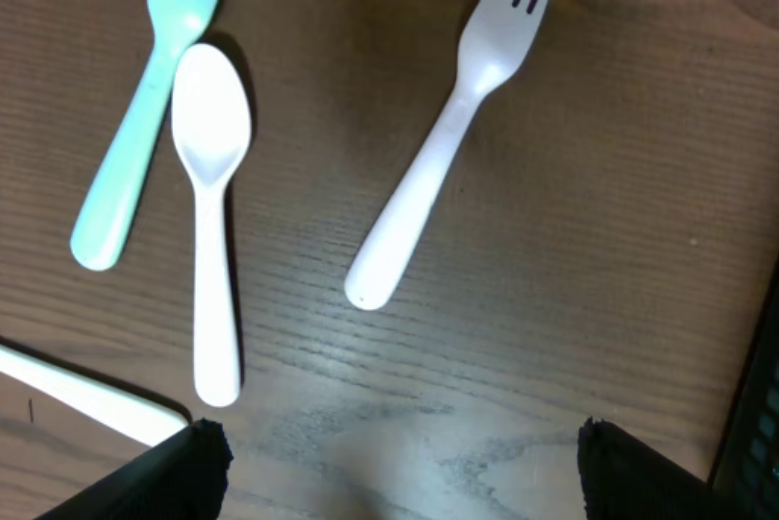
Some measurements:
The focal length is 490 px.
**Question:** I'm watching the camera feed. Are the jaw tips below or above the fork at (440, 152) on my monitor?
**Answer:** Below

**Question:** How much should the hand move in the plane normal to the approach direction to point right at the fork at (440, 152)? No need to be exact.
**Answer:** Right: 2 centimetres; up: 3 centimetres

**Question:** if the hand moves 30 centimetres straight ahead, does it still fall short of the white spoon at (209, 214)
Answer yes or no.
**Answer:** No

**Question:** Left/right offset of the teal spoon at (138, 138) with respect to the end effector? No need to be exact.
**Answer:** Left: 11 centimetres

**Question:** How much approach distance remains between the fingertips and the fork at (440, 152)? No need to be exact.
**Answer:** Approx. 14 centimetres

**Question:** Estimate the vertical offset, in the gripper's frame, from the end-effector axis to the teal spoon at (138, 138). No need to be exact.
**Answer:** Up: 3 centimetres

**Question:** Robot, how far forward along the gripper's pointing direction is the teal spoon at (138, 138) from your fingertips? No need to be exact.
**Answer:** Approx. 14 centimetres

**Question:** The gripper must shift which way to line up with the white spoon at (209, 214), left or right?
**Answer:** Left

